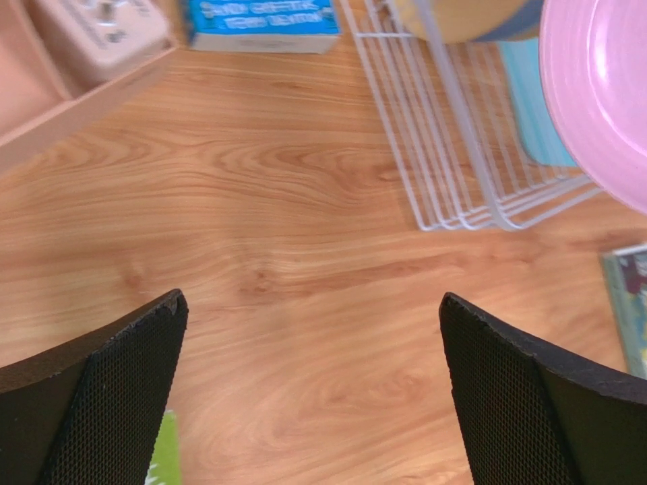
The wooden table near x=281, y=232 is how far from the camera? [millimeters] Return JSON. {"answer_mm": 356}
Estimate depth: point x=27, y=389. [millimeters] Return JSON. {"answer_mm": 67}
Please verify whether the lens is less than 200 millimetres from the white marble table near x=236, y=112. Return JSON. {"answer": null}
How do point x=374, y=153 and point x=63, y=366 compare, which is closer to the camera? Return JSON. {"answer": "point x=63, y=366"}
